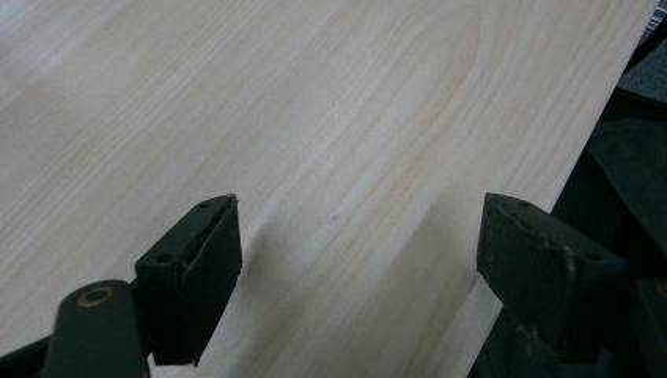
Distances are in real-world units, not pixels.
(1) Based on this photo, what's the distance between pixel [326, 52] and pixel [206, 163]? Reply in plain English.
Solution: Approximately 2.5 inches.
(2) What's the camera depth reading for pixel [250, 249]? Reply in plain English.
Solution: Somewhere near 4.5 inches.
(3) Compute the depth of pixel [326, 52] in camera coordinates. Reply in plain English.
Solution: Maybe 5.4 inches.
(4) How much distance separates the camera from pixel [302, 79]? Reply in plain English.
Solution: Approximately 5.3 inches.
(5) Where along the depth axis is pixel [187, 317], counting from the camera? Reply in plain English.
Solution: 2.6 inches from the camera.
